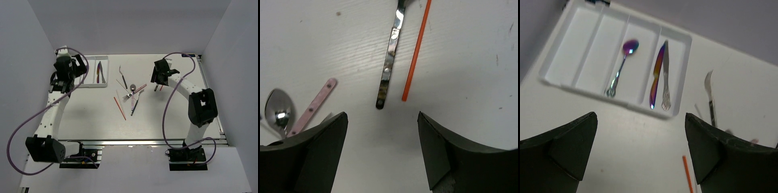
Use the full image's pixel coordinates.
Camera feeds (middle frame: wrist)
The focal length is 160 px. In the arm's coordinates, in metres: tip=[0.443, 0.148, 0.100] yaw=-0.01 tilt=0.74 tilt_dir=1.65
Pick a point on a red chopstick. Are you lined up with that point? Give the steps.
Red chopstick: at (416, 49)
Spot straight below the gripper: (389, 101)
Error right in the image ≈ 0.036 m
Error up in the image ≈ 0.074 m
Image right, in the arm's axes = (cos(yaw), sin(yaw)) = (cos(-0.01), sin(-0.01)) = (1.000, -0.010)
Image up, in the arm's axes = (-sin(yaw), cos(yaw)) = (0.010, 1.000)
Move = error right * image right + error up * image up = 0.036 * (1.000, -0.010) + 0.074 * (0.010, 1.000) = (0.037, 0.074) m
New position = tip + move = (0.443, 0.148) + (0.037, 0.074) = (0.480, 0.222) m
Length of the move = sqrt(0.037^2 + 0.074^2) = 0.083 m
Lined up (within 0.02 m)? 0.083 >= 0.02, so no
